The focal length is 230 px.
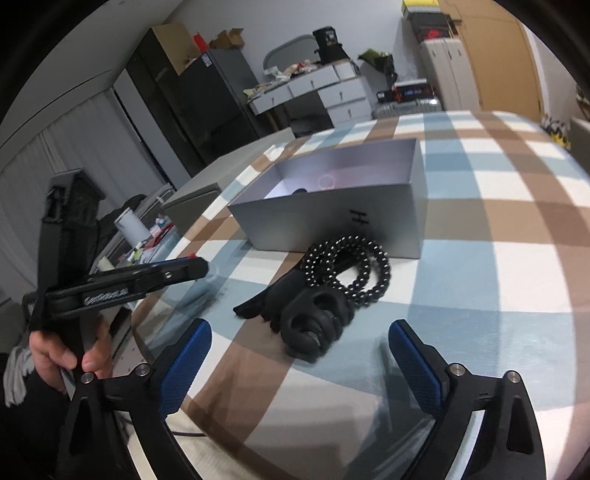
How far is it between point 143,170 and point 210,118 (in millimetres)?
1540

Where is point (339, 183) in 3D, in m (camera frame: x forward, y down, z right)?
(0.255, -0.085, 0.045)

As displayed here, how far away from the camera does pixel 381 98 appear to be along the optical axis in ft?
3.881

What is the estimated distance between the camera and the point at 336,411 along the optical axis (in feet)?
0.347

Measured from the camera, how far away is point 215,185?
0.476 meters

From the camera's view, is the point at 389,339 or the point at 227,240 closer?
the point at 389,339

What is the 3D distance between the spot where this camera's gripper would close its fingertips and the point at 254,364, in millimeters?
59

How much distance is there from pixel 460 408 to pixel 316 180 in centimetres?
26.5

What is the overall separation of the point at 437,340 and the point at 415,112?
145.1 cm

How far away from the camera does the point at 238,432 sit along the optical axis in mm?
112

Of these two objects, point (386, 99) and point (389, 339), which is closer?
point (389, 339)

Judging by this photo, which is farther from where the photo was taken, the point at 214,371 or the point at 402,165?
the point at 402,165

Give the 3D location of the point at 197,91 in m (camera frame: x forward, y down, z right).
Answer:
(1.598, -1.596, -1.007)

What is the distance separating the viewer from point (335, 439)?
93mm

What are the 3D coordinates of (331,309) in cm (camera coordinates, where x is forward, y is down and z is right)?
(13.6, 3.3, 1.8)

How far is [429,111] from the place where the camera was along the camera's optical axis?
100.4cm

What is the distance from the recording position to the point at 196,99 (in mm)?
1675

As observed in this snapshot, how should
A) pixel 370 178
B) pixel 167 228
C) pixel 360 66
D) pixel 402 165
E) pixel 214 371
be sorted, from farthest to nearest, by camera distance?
pixel 360 66 > pixel 167 228 > pixel 370 178 > pixel 402 165 > pixel 214 371

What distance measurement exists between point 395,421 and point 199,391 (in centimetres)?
14.6

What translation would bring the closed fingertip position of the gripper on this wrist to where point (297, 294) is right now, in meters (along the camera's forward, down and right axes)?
(0.020, -0.012, -0.004)

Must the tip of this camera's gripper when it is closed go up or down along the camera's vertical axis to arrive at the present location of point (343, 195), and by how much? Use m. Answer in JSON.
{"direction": "up", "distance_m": 0.078}

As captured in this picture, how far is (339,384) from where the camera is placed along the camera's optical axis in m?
0.118

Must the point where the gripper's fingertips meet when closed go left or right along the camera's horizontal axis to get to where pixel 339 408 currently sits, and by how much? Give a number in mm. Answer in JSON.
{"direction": "right", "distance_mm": 20}

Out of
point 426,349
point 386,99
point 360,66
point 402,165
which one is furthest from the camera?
point 360,66

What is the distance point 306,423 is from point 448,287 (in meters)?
0.125

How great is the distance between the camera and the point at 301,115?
76.76 inches

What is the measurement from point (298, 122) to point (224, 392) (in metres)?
2.151
